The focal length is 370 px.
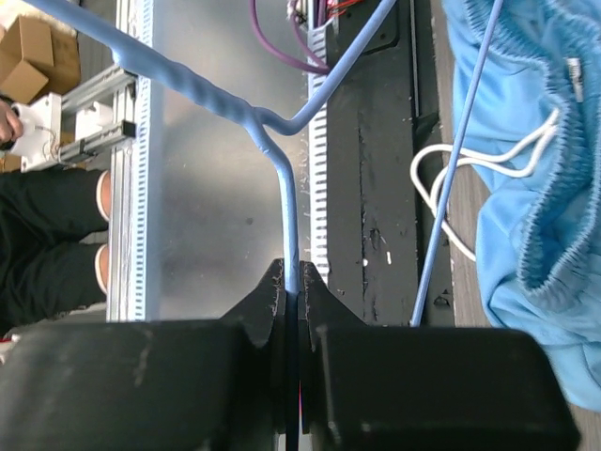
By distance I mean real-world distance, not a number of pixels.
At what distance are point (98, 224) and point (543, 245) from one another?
2.689 feet

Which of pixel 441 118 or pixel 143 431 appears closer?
pixel 143 431

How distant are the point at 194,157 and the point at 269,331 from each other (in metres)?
0.54

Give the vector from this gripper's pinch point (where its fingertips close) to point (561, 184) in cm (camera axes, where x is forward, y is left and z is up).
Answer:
(8.1, -16.7, 4.4)

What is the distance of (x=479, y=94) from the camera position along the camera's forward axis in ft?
1.10

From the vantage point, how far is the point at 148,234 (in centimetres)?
63.2

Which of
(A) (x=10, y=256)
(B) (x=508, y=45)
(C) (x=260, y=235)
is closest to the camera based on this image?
(B) (x=508, y=45)

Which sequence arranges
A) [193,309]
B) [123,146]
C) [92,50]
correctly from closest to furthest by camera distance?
[193,309]
[123,146]
[92,50]

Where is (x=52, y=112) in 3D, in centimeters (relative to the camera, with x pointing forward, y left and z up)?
(79.5, 54.6, 24.6)

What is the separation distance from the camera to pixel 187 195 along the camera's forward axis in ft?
1.90

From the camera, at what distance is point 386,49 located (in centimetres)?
40.3

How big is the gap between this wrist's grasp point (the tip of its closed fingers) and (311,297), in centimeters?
4.7

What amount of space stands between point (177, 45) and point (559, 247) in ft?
2.07

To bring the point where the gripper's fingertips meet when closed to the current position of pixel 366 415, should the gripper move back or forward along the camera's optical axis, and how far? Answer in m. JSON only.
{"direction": "back", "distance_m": 0.117}

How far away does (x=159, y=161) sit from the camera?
0.63 m

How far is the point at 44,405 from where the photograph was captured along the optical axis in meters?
0.03

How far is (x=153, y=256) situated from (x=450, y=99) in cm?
50.7

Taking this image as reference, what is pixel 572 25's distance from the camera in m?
0.25

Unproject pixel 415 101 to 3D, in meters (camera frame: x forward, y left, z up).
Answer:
(0.389, -0.121, 0.131)

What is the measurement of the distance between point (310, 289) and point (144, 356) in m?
0.08

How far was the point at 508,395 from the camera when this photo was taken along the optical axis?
0.03 meters

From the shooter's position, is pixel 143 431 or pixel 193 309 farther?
pixel 193 309

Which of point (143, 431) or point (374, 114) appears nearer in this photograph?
point (143, 431)

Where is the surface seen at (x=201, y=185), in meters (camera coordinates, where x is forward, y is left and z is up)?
(0.561, 0.153, 0.060)

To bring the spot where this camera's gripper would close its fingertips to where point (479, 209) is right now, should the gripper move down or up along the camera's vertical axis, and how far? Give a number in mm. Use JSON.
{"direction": "up", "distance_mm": 32}

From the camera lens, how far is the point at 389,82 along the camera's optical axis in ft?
1.31

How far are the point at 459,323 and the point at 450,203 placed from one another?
11.5 cm
